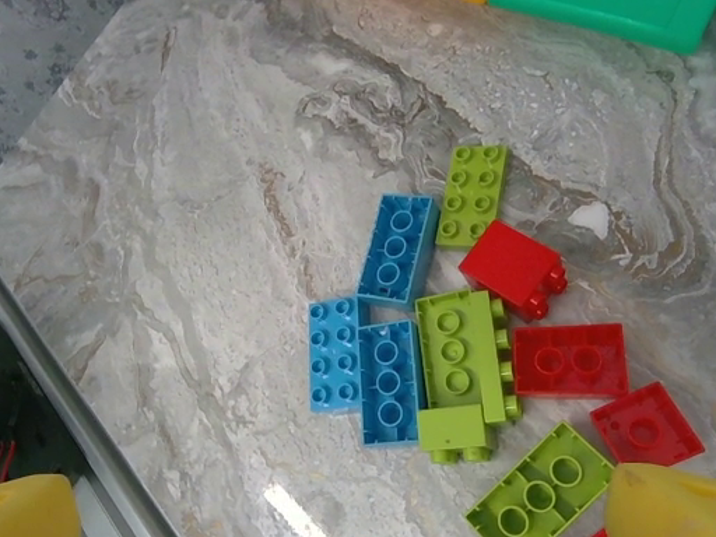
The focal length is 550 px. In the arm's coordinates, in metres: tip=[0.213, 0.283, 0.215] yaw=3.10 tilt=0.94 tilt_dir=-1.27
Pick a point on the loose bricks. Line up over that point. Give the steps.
Loose bricks: at (459, 351)
Spot straight below the gripper: (512, 514)
Gap right in the image ≈ -0.016 m
Gap up in the image ≈ 0.080 m
Image right, in the arm's axes = (cos(yaw), sin(yaw)) = (cos(3.10), sin(3.10)) = (-0.999, 0.042)
Image up, in the arm's axes = (-sin(yaw), cos(yaw)) = (-0.042, -0.999)
Move = gap right × image right + gap up × image up = -0.016 × (-0.999, 0.042) + 0.080 × (-0.042, -0.999) = (0.013, -0.081) m
Target = tip + move = (0.213, 0.283) + (0.013, -0.081) = (0.226, 0.202) m
Length of the move = √(0.013² + (-0.081)²) = 0.082 m
Lined up already (within 0.02 m)? 0.082 ≥ 0.02, so no
